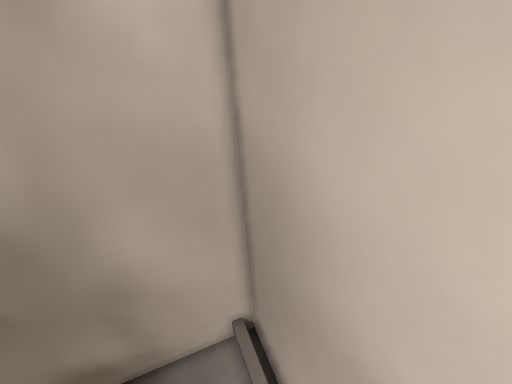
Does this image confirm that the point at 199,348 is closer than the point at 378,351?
No

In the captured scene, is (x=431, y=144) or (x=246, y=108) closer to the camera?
(x=431, y=144)

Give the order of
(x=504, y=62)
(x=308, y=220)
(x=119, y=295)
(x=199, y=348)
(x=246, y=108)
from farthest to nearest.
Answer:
1. (x=199, y=348)
2. (x=119, y=295)
3. (x=246, y=108)
4. (x=308, y=220)
5. (x=504, y=62)

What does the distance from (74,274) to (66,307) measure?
0.349 feet

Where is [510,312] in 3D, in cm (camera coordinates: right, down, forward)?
(14.0, 6.6, 15.5)

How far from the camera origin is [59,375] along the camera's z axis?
0.767 meters

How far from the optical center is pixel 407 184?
19.9 centimetres

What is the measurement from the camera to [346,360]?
370mm

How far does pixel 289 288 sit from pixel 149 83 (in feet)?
1.407

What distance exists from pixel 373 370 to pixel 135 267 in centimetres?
54.2

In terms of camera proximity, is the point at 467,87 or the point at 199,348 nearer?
the point at 467,87

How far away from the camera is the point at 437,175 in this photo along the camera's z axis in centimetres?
17.5

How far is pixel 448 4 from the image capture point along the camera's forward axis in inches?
5.64

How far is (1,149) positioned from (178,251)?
0.386 meters

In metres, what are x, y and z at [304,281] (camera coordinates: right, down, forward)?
(0.075, 0.138, 0.437)

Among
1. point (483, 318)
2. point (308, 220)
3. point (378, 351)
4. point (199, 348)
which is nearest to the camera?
point (483, 318)

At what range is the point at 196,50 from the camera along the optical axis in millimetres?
462

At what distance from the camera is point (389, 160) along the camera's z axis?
208mm

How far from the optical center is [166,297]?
76.1cm

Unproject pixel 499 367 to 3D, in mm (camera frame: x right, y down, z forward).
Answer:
(147, 106, 170)

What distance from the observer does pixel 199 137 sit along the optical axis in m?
0.547

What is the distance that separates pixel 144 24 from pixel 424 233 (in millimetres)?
451

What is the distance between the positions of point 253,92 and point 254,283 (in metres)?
0.569
